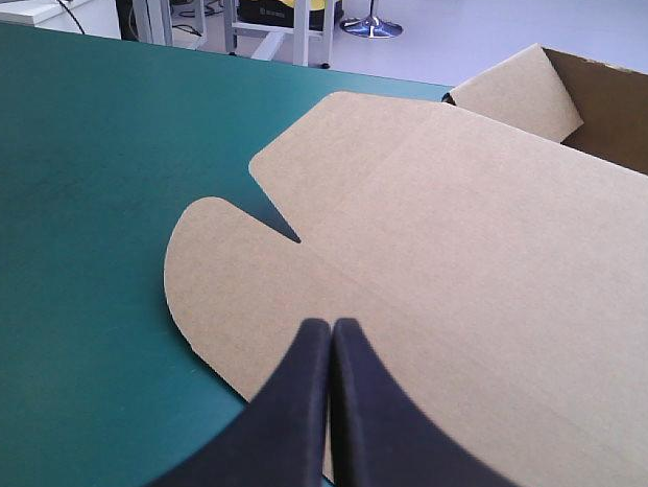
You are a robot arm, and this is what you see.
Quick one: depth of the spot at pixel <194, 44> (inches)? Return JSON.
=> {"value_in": 109.8}
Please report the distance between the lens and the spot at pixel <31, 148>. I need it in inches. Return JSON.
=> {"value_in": 20.0}
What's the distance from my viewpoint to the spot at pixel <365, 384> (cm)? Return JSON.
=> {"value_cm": 9.0}
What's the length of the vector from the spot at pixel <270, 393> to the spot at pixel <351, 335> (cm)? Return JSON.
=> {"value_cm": 2.8}
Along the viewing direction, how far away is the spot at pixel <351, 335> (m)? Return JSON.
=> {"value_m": 0.110}
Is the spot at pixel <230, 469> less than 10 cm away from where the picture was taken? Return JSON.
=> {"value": true}
